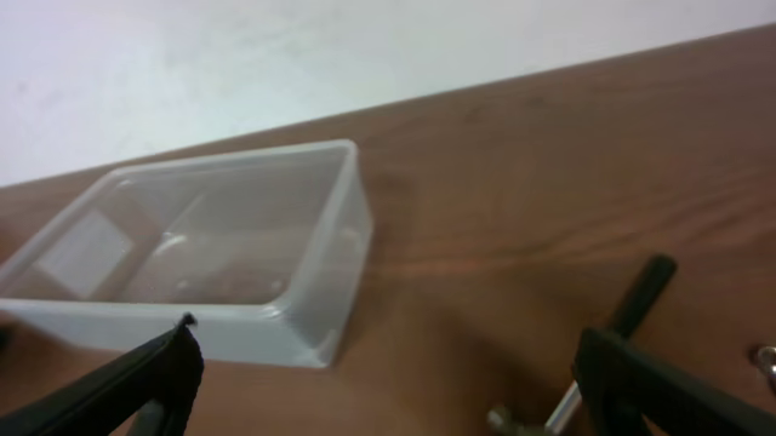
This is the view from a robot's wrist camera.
> Does the end effector need a leftward or rightward shift to align with the container at pixel x=222, y=236?
(a) right
(b) left
b
